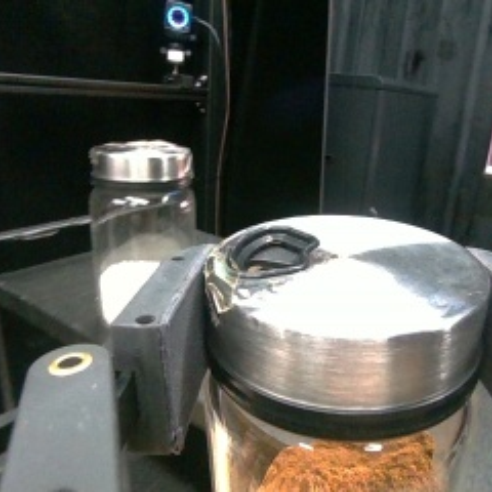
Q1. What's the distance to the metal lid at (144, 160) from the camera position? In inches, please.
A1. 9.0in

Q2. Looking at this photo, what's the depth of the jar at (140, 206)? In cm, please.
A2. 23.2cm

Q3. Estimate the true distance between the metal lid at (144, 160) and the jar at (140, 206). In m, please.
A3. 0.023m

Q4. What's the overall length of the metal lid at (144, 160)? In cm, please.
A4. 5.0cm

